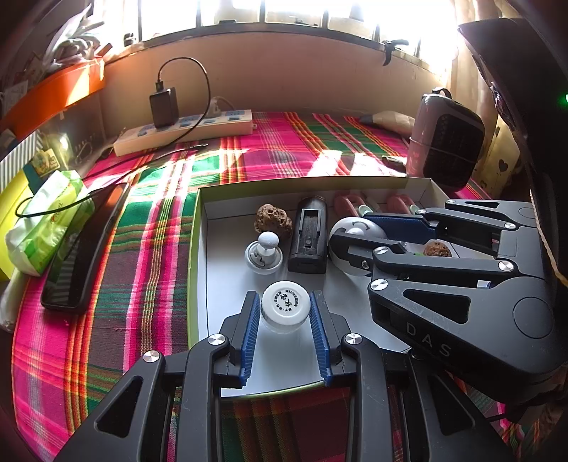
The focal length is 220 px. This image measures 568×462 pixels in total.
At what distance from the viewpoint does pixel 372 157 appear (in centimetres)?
29.7

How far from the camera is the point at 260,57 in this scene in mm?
346

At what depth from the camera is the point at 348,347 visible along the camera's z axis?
0.073 m

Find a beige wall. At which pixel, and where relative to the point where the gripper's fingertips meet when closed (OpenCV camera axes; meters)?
(302, 78), offset (0.042, -0.403, 0.263)

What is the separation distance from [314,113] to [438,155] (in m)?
0.305

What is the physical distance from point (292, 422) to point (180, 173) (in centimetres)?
26.9

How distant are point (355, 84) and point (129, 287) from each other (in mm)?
580

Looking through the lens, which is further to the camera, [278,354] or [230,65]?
[230,65]

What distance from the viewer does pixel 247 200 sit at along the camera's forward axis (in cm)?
17.8

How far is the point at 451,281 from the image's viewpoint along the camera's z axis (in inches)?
2.60

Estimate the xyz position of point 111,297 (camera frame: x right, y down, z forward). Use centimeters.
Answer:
(-13.4, 4.4, 12.8)

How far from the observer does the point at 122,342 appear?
0.355ft

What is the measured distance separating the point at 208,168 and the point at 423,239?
234 mm

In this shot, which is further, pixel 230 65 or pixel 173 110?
pixel 230 65

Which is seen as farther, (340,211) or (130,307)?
(340,211)

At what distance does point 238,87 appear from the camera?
389 millimetres

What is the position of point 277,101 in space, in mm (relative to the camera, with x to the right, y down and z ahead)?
(-14, -320, 428)

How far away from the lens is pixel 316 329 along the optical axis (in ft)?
0.304
